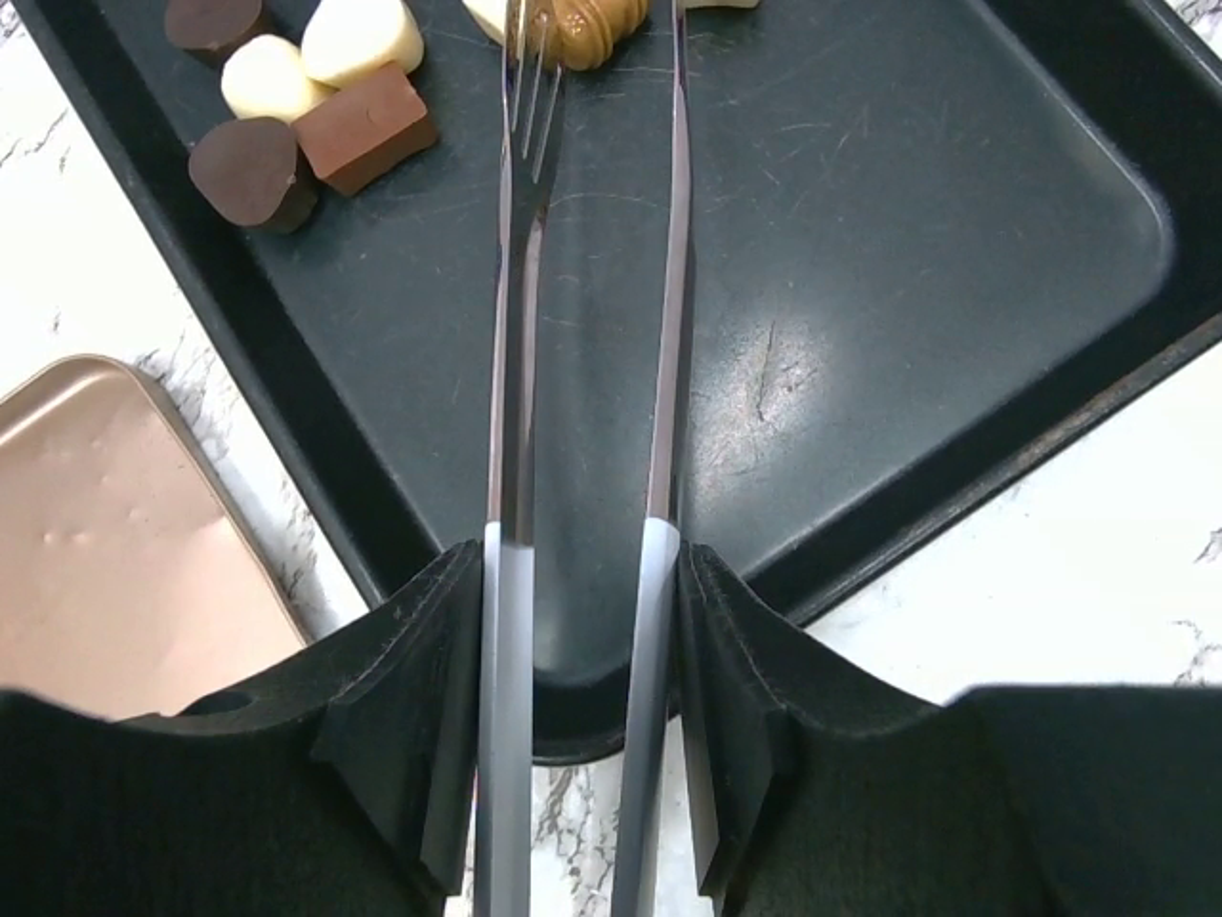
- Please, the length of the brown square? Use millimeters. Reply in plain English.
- 36 millimeters.
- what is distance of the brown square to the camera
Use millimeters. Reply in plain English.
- I'd say 209 millimeters.
